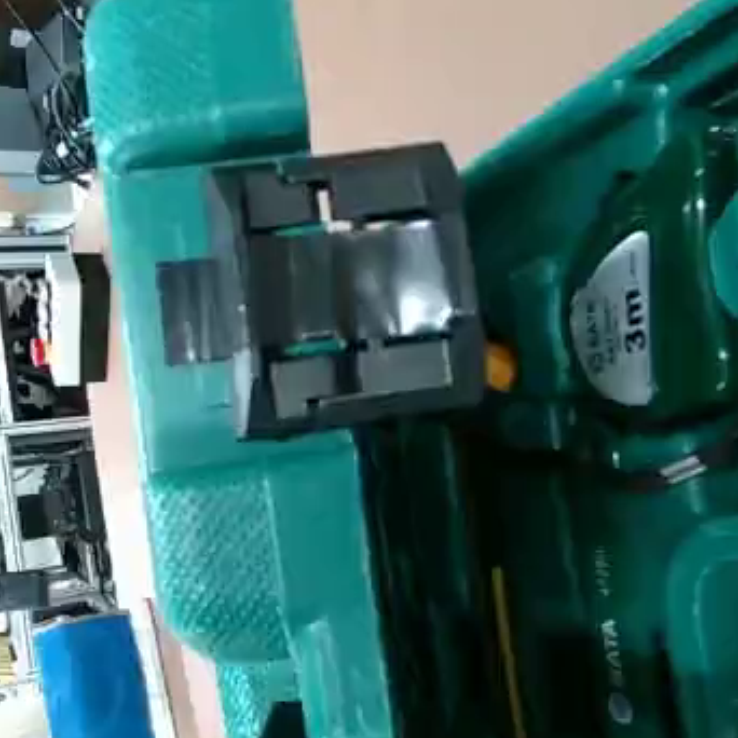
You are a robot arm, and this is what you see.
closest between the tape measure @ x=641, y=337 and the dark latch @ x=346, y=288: dark latch
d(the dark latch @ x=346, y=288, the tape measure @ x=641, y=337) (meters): 0.103
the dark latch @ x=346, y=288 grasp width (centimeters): 5.0
